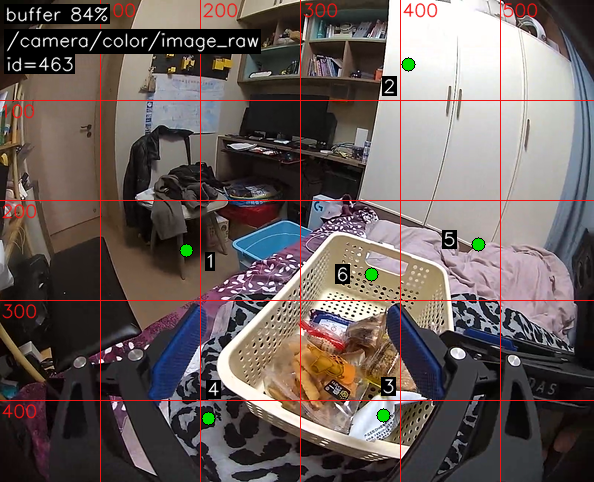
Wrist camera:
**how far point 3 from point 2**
In the real scene, point 3 and point 2 are separated by 1515 millimetres, point to point.

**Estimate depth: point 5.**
The camera depth at point 5 is 1013 millimetres.

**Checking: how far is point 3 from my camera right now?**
The estimated depth of point 3 from the camera is 142 millimetres.

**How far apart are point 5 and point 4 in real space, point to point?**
The distance of point 5 from point 4 is about 1444 millimetres.

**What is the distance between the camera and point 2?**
Seen from the camera, point 2 lies at a depth of 889 millimetres.

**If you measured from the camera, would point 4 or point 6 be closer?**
In the comparison between point 4 and point 6, the closer to the camera is point 4.

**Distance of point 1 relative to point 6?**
The Euclidean distance from point 6 to point 1 measures 1553 millimetres.

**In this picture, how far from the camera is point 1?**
Point 1 lies at roughly 1592 millimetres from the camera.

